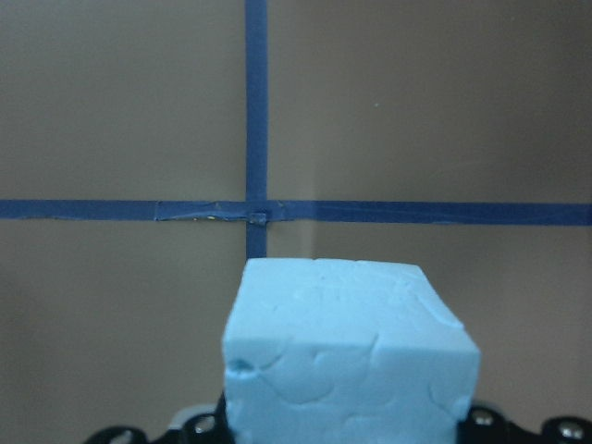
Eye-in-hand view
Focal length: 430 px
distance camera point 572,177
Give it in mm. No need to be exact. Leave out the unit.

191

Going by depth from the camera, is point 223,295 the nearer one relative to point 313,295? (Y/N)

N.

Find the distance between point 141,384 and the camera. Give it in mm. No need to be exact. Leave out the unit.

226

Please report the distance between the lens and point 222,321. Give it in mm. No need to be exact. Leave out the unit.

217

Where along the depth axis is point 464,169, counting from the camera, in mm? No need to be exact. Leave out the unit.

196

